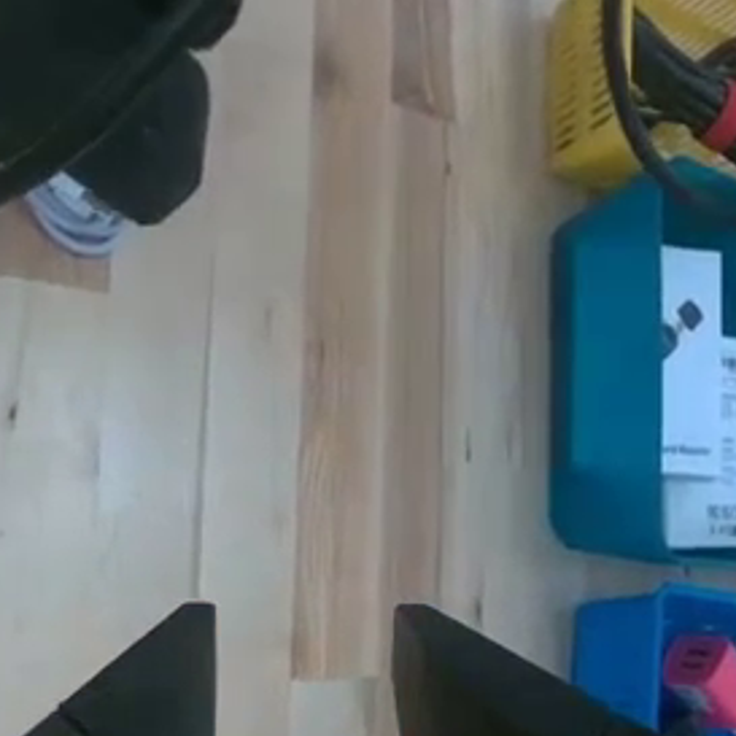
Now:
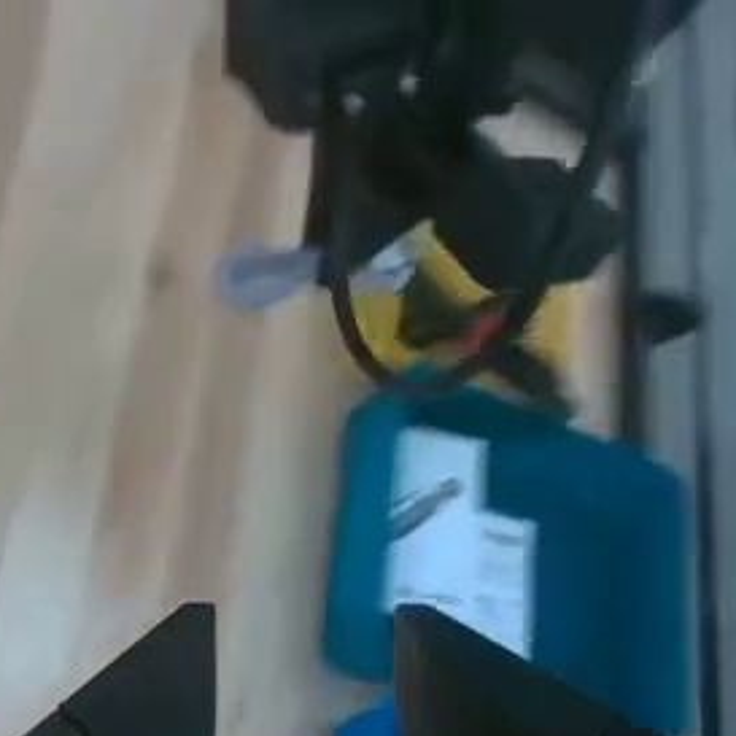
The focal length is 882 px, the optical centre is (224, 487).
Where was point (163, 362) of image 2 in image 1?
[345, 194]
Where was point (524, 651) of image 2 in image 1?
out of view
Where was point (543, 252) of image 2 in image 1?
out of view
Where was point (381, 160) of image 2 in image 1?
out of view
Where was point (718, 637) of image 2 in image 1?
out of view
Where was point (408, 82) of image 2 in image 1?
out of view
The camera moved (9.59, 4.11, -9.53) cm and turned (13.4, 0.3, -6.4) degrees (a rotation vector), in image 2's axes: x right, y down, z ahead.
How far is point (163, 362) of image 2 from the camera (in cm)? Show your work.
In image 1: (345, 194)
Lens distortion: small
Corrected for the turn = (345, 194) rotated by (-13.4, -0.3, 6.4) degrees = (354, 424)
Disparity in x = 354 - 163 = 191 px
Pixels from centre = 354 - 224 = 130 px
Depth = (focal length * move right - pixels from centre * move ahead) / disparity = (882 * 9.59 - 130 * (-9.53)) / 191 = (8458.38 - (-1238.9)) / 191 = 9697.28 / 191 = 50.8 cm
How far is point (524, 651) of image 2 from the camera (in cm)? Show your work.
In image 1: out of view, so can't triangulate
Estimated depth: about 56.7 cm
